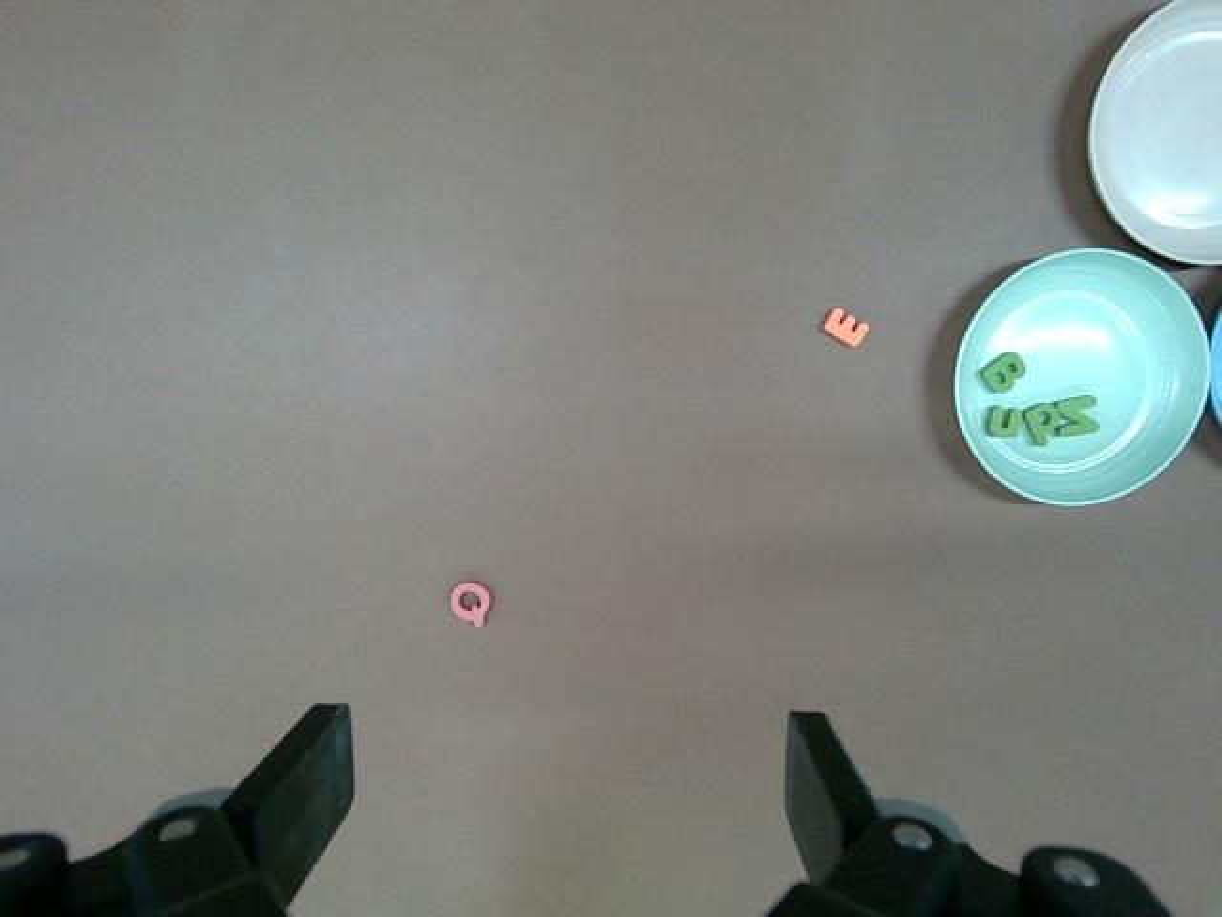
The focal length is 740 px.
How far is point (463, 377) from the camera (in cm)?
60.0
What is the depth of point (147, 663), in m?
0.633
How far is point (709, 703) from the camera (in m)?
0.634
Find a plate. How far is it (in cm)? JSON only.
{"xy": [1083, 354], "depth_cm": 58.9}
